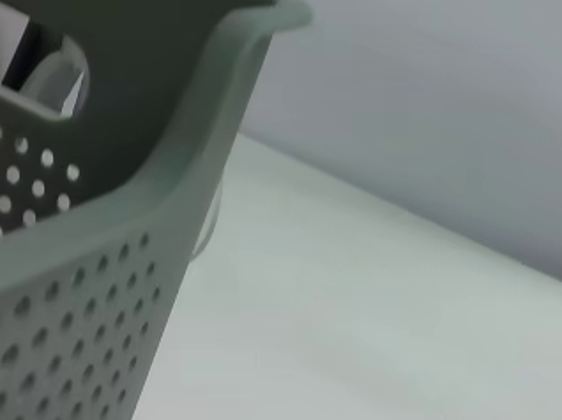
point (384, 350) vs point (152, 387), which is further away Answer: The more distant is point (384, 350).
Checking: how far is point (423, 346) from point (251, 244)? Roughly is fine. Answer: approx 5 inches
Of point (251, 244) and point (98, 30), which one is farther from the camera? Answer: Point (251, 244) sits farther back.
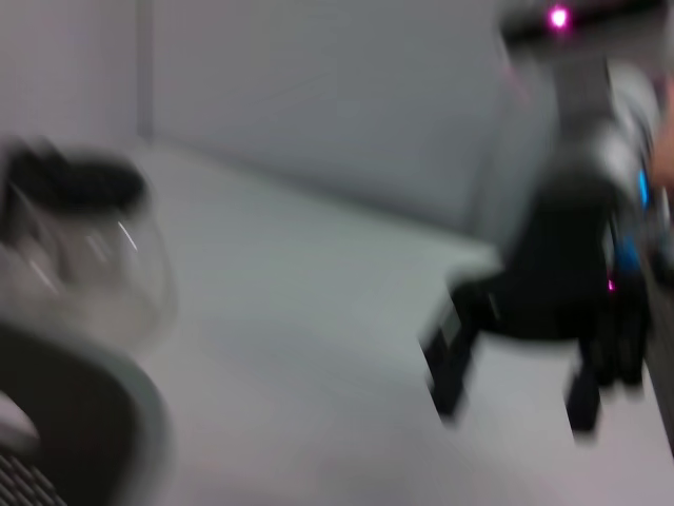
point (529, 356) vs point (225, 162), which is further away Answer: The more distant is point (225, 162).
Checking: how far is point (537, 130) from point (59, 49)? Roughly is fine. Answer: approx 19 inches
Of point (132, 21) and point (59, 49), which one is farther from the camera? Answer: Point (132, 21) sits farther back.
